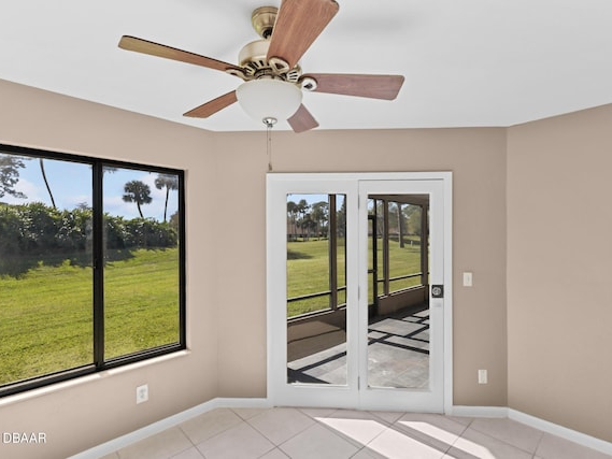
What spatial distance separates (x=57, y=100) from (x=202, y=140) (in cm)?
102

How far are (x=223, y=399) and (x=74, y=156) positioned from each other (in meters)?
2.23

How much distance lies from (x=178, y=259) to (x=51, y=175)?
105 cm

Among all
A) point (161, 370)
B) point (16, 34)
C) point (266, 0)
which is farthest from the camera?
point (161, 370)

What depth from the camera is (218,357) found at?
10.0 feet

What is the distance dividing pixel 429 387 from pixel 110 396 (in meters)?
2.44

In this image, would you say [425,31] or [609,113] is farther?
[609,113]

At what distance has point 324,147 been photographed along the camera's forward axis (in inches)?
117

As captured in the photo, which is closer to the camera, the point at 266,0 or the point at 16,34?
the point at 266,0

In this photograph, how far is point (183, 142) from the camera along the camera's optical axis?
2846 millimetres

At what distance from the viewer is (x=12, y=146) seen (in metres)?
2.12

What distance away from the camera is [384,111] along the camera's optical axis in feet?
8.21

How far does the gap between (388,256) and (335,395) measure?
1.26 m

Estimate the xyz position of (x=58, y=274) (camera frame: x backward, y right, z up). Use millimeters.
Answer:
(-2319, -1638, -299)

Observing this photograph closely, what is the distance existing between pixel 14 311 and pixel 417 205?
292 cm

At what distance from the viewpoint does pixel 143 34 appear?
1552mm

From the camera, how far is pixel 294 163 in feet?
9.80

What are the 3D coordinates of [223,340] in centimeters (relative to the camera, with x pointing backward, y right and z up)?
(-305, -72, -96)

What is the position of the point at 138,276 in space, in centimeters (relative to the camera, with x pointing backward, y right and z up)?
(-270, -129, -36)

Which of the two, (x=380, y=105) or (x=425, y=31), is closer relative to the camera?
(x=425, y=31)

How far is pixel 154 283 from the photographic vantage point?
279 centimetres

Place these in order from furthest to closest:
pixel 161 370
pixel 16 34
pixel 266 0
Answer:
1. pixel 161 370
2. pixel 16 34
3. pixel 266 0

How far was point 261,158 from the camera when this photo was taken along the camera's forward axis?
301 cm
